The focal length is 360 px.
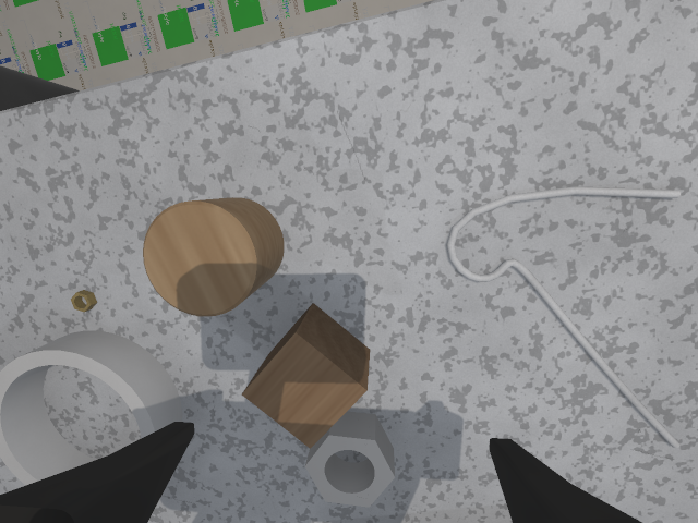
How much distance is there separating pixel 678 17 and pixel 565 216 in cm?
8.6

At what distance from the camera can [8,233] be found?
18.9 cm

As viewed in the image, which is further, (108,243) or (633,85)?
(108,243)

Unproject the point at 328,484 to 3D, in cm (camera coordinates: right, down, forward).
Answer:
(-1.0, 11.1, 17.9)

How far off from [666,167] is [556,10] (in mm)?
81

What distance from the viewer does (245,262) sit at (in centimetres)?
13.6

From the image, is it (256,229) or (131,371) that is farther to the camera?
(131,371)

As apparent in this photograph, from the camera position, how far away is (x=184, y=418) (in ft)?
0.67

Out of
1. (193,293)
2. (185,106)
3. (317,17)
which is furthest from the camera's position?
(317,17)

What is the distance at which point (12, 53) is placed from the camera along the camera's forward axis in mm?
812

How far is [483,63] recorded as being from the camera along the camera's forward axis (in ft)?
0.50

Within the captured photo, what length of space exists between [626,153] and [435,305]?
105mm

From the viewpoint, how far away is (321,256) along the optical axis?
0.18m

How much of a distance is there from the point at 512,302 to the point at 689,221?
0.08m

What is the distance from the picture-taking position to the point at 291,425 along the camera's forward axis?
154 millimetres

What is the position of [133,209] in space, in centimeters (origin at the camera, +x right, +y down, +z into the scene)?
(-10.8, -2.6, 18.0)

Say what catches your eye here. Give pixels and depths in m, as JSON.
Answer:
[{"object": "cylinder", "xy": [212, 253], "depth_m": 0.137}, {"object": "nut", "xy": [351, 475], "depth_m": 0.190}, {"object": "block", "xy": [311, 376], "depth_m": 0.148}]

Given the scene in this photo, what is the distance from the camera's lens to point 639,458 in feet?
0.60
